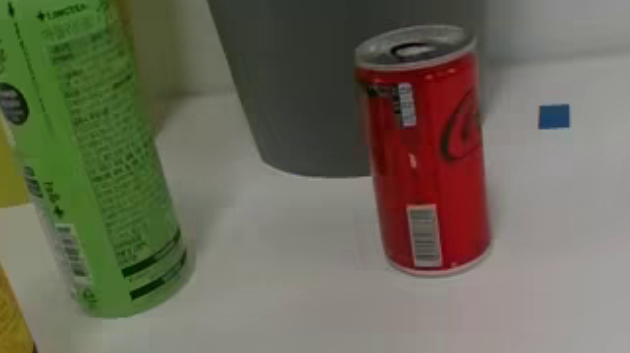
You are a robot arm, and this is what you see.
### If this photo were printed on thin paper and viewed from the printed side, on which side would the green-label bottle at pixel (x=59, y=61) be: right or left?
left

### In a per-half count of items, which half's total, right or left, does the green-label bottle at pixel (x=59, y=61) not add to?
right

